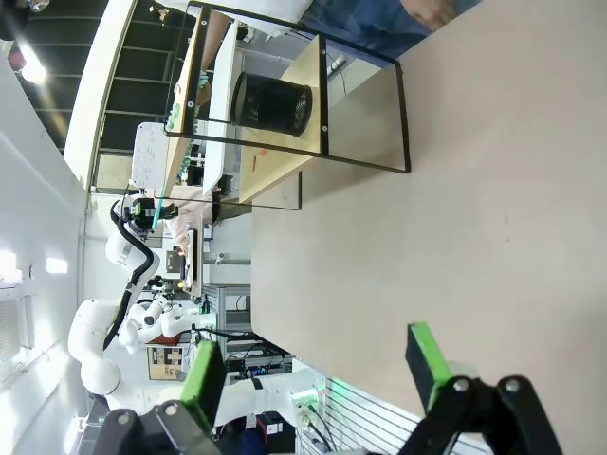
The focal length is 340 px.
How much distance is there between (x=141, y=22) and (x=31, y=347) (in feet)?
17.955

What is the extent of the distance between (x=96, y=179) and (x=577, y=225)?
5955mm

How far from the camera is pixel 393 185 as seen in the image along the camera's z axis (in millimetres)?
549

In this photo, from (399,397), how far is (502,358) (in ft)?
0.686

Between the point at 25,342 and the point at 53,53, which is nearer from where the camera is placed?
the point at 25,342

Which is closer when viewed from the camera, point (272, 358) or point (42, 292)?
point (272, 358)

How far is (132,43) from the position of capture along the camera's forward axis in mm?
4826

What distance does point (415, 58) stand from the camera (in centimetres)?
49.3

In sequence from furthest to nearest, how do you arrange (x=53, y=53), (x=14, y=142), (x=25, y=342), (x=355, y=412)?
(x=53, y=53)
(x=25, y=342)
(x=14, y=142)
(x=355, y=412)

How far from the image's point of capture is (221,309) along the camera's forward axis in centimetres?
229.8

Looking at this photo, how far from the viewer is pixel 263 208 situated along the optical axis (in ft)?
3.679

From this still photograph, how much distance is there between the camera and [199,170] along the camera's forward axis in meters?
4.424

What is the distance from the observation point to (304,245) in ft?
2.735

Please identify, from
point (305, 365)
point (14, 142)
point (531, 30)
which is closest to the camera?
point (531, 30)

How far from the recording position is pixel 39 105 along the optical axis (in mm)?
3966

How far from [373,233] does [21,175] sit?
329.2 cm

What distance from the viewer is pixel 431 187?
471 millimetres

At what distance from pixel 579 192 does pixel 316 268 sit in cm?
58.0

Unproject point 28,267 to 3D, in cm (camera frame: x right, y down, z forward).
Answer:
(-277.7, 33.7, 265.0)

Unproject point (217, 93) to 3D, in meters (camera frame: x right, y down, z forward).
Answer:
(-0.574, -0.937, 2.096)

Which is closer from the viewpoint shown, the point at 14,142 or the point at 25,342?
the point at 14,142

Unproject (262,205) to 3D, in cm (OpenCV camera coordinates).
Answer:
(-13.8, -9.6, 112.2)

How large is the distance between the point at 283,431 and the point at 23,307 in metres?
2.721
